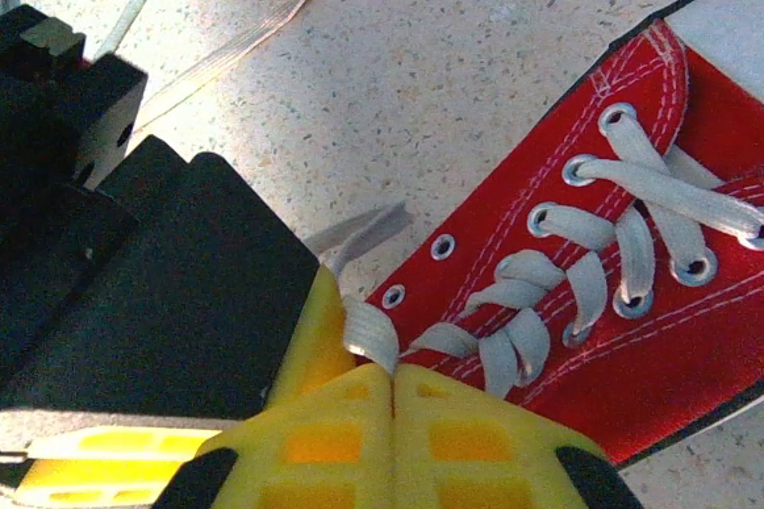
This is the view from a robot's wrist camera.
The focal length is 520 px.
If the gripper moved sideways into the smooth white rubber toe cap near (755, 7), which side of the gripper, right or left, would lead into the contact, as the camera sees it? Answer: Right
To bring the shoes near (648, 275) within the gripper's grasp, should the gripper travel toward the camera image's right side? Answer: Yes
